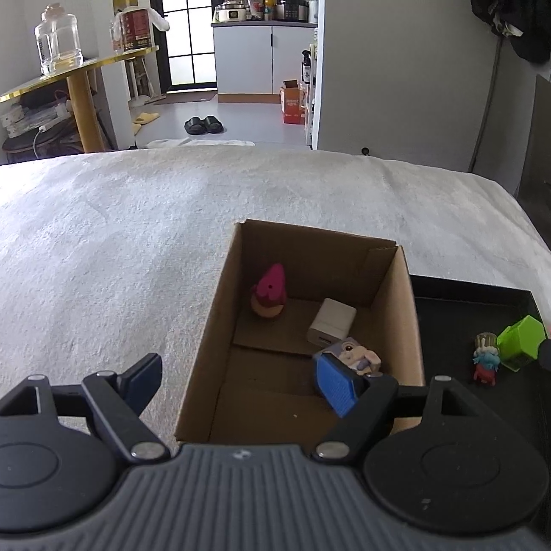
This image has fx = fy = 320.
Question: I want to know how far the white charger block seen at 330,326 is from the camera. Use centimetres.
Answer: 27.9 centimetres

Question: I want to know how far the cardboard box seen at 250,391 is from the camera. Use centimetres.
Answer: 26.2 centimetres

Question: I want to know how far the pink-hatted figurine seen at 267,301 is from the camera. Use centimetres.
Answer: 26.9 centimetres

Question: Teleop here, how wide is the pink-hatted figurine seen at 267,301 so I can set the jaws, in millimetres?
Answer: 29 millimetres

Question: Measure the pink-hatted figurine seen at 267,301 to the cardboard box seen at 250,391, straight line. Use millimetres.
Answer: 80 millimetres

